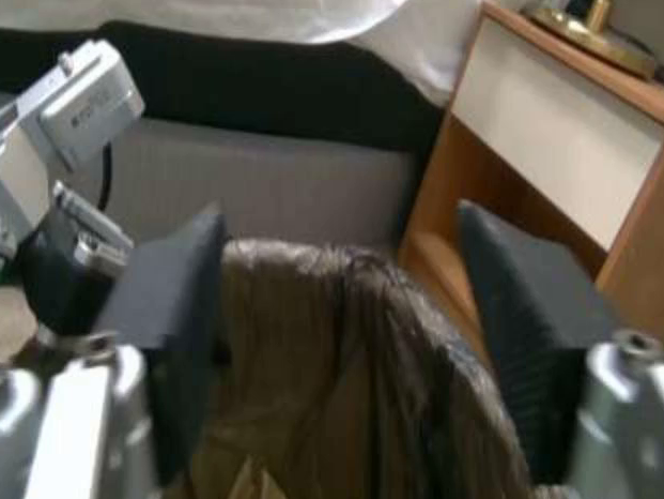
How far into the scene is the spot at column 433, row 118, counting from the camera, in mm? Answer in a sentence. The estimated depth of the spot at column 433, row 118 from the camera is 1061 mm.
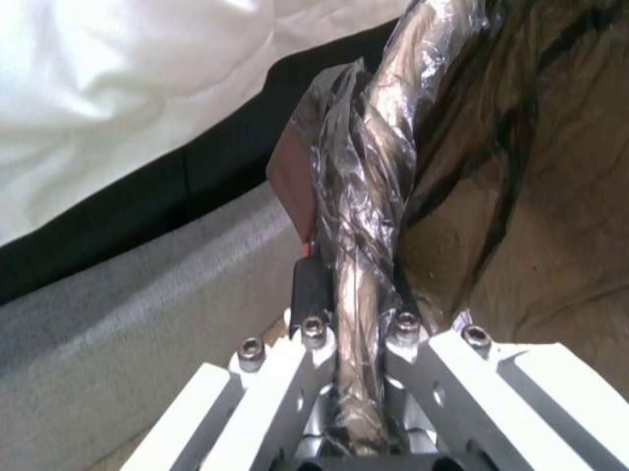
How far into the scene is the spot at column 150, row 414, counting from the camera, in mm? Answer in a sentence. The estimated depth of the spot at column 150, row 414 from the camera is 297 mm.
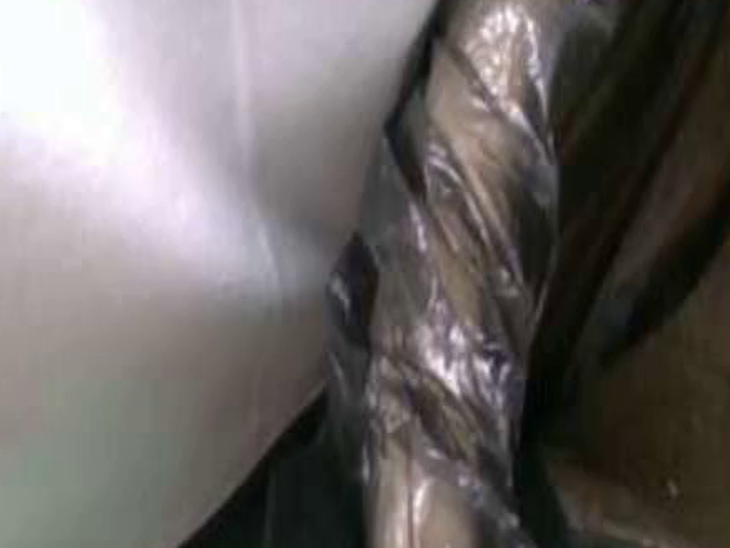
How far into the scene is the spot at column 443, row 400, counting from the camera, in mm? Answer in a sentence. The estimated depth of the spot at column 443, row 400 from the camera is 112 mm.
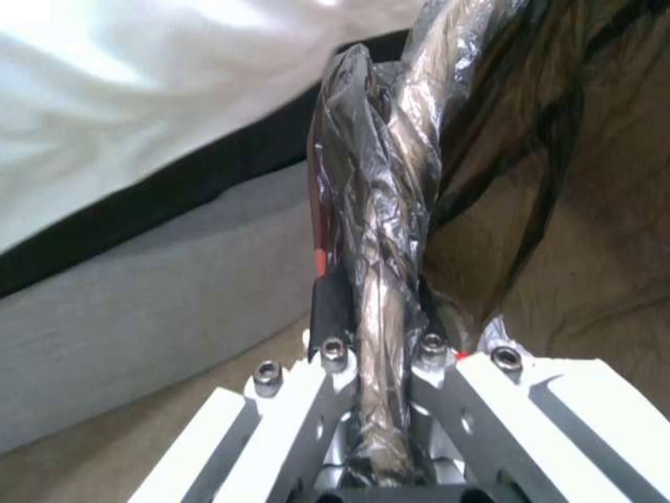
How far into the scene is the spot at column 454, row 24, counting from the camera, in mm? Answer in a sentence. The estimated depth of the spot at column 454, row 24 from the camera is 122 mm.
